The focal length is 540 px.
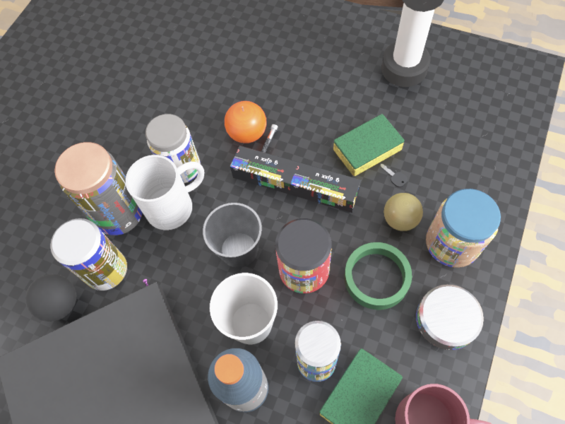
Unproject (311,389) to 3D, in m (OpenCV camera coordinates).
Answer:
(0.039, 0.241, 0.726)

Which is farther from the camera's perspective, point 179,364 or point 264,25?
point 264,25

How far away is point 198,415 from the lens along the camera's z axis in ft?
2.25

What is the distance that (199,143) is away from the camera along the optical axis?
35.48 inches

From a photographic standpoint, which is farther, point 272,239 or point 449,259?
point 272,239

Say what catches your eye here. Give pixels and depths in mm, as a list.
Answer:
- can (88,254): 693 mm
- bottle (238,380): 582 mm
- sponge (361,391): 699 mm
- box (295,179): 820 mm

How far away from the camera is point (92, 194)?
28.10 inches

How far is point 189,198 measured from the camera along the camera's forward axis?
0.84 metres

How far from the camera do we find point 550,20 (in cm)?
181.5

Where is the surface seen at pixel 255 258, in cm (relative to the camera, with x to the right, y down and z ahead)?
(-4.1, 7.1, 80.9)

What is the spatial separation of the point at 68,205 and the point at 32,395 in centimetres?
29.6

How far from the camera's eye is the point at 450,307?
2.393 feet

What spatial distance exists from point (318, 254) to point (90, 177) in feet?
1.03

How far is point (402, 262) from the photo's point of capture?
2.529 ft

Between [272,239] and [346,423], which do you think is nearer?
[346,423]

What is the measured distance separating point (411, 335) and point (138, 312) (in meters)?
0.38

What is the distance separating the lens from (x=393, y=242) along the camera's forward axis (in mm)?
810

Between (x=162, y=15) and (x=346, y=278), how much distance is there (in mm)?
629
